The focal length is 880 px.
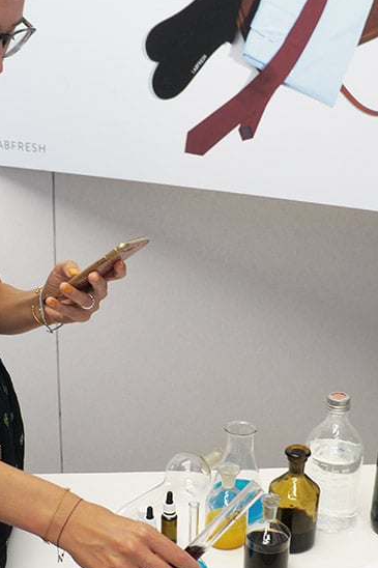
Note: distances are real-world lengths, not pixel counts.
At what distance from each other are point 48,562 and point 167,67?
3.72 feet

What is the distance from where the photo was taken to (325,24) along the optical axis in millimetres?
1793

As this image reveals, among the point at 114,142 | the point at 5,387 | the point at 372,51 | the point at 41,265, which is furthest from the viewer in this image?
the point at 41,265

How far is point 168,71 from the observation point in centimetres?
200

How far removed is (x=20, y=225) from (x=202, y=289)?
0.55 metres

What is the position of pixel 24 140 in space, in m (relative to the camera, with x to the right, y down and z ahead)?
(-0.40, -0.35, 2.19)

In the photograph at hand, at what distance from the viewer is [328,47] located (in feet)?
5.94

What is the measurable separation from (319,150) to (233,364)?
3.12 feet

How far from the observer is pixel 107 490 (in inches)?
59.6

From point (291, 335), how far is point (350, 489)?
1.25 meters

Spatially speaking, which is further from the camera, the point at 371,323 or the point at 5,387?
the point at 371,323

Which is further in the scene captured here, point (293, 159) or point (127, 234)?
point (127, 234)

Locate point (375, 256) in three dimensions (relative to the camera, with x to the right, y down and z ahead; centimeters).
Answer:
(55, -8, 258)

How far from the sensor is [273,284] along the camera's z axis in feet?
8.54

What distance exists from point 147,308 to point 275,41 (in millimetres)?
985

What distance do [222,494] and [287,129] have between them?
89cm

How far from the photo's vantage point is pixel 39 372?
104 inches

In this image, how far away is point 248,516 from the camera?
138 cm

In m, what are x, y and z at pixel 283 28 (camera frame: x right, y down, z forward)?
(0.19, -0.52, 1.84)

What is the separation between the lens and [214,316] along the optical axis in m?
2.62

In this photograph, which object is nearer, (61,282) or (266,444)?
(61,282)

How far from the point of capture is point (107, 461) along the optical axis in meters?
2.75

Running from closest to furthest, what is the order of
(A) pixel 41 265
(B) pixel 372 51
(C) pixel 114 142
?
(B) pixel 372 51, (C) pixel 114 142, (A) pixel 41 265
